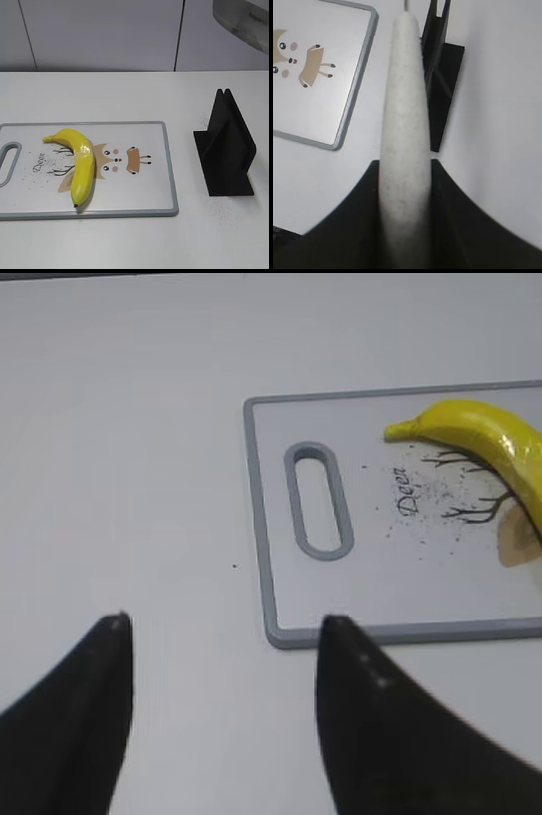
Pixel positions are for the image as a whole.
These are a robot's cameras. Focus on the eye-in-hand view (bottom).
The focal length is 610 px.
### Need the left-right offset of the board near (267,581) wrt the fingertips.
right 3.1cm

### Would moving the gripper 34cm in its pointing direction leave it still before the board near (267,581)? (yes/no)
no

